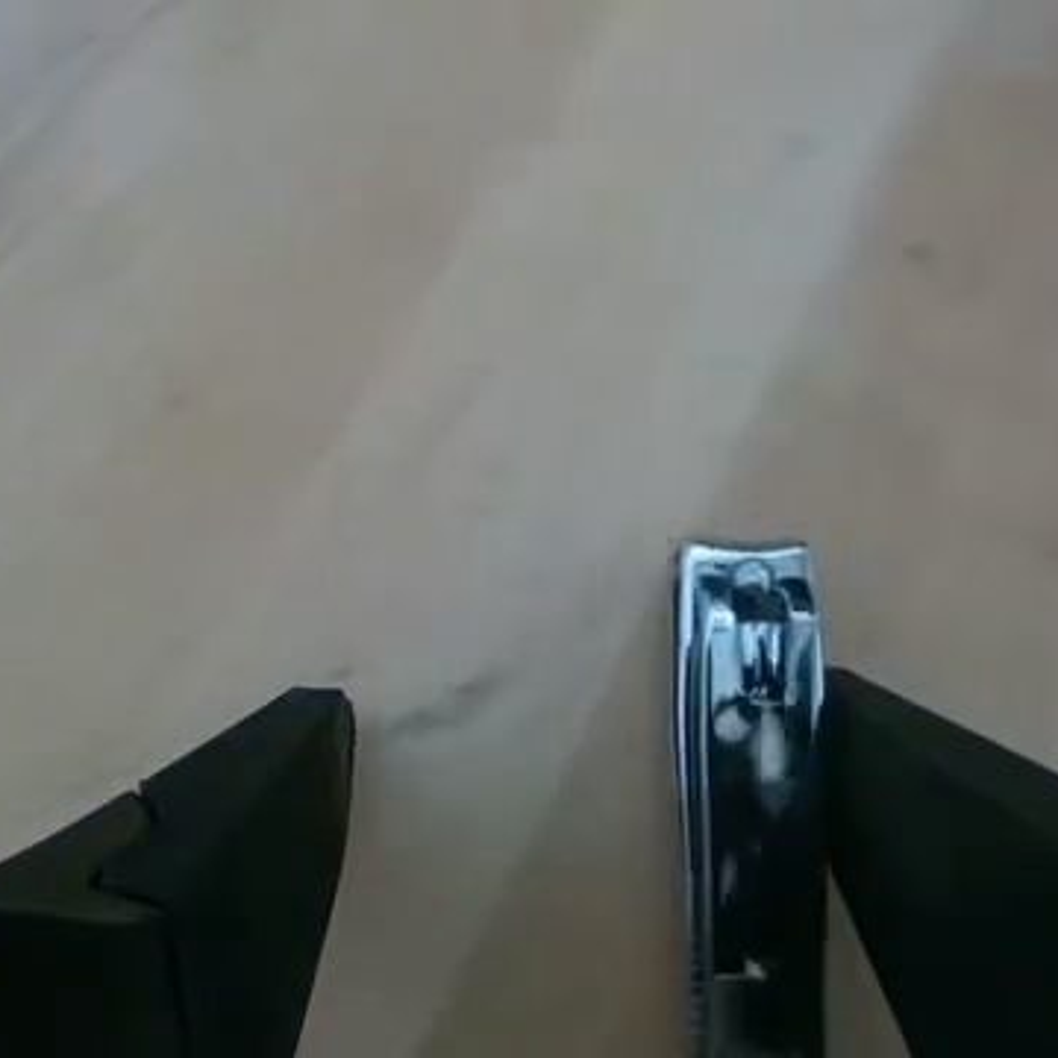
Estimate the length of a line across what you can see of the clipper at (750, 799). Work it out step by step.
Physical span ~ 1.5 cm
Edges: (677, 799), (818, 799)
Span in the image = 818 - 677 = 141 px
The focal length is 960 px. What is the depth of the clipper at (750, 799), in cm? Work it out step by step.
Distance = focal length * physical span / span in the image = 960 * 1.5 / 141 = 10.2 cm
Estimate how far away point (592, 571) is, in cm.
11.2
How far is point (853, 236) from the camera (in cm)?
12.3
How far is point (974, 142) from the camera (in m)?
0.126
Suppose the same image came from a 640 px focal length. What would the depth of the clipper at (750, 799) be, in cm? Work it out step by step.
Distance = focal length * physical span / span in the image = 640 * 1.5 / 141 = 6.8 cm
